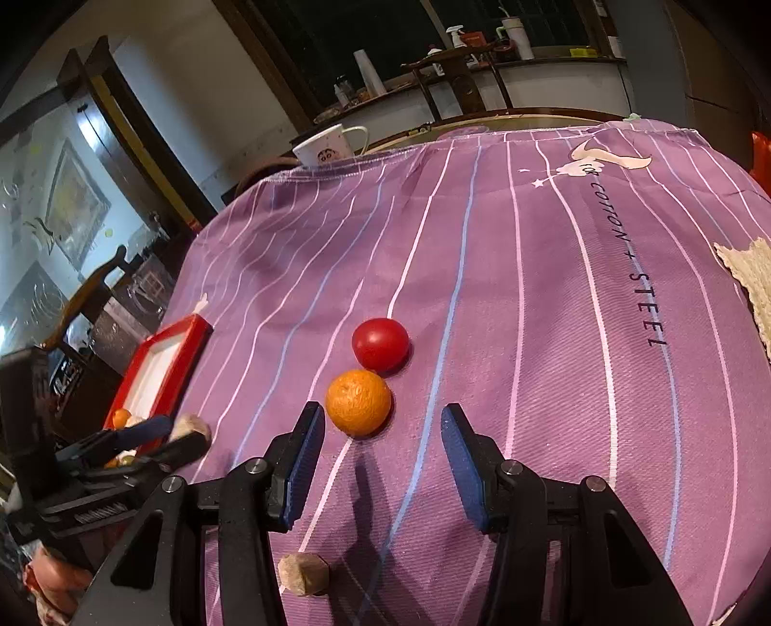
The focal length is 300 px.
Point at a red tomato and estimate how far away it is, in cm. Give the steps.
Pixel: (381, 340)
Endpoints: (352, 345), (409, 345)
Apparent span = 409 - 352 = 57 px
Physical span ≈ 3.3 cm
Distance from the camera = focal length · physical span / apparent span = 300 · 3.3 / 57 = 17.4 cm
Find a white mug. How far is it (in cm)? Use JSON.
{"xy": [327, 146], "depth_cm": 43.1}
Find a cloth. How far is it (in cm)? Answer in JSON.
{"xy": [563, 296], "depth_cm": 14.6}
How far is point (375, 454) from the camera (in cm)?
14.3
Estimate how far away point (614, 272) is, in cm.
13.7
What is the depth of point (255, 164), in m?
1.49
